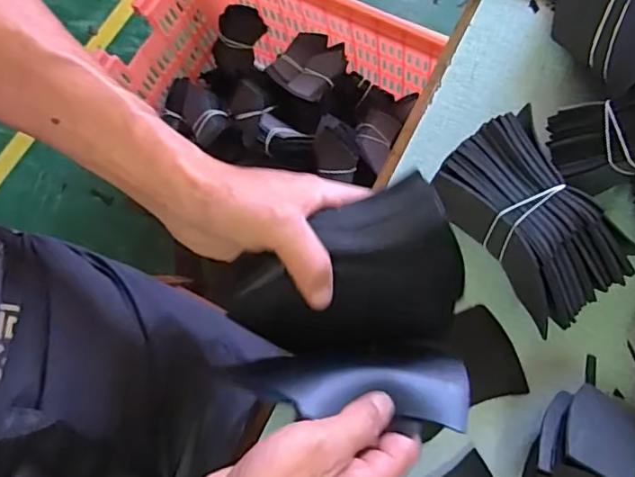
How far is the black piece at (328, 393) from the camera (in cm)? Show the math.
Opposite edges: (234, 380), (468, 380)
Real size ~ 14.1 cm
Size in pixels = 468 - 234 = 234 px
Focal length ~ 560 px
Depth = focal length * real size / size in pixels = 560 * 14.1 / 234 = 33.7 cm
